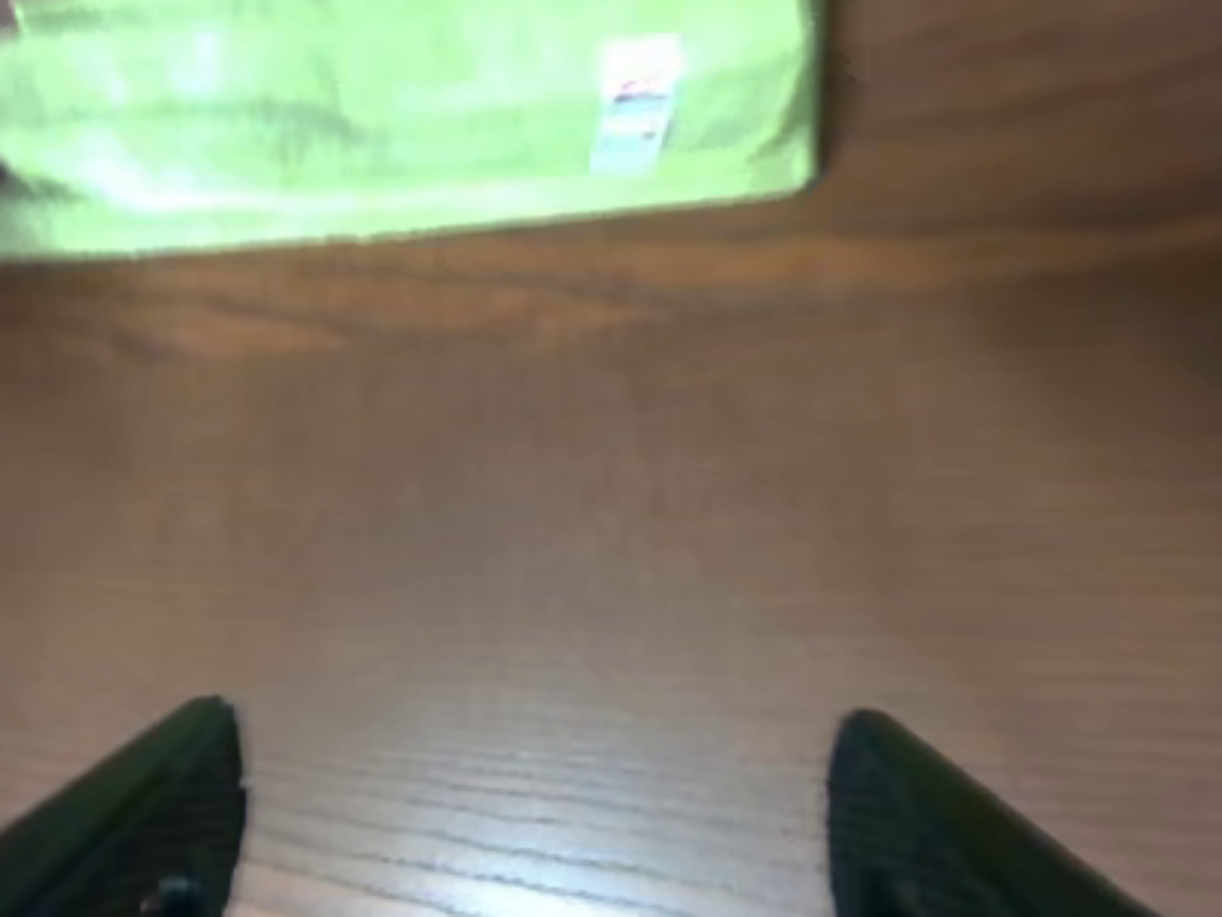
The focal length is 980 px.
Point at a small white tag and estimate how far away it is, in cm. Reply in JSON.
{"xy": [639, 58], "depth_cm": 27.0}
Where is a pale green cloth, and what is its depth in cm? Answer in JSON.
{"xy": [318, 88], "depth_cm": 31.2}
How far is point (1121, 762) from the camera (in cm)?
22.0
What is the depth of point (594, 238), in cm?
29.2
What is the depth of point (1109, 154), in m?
0.244
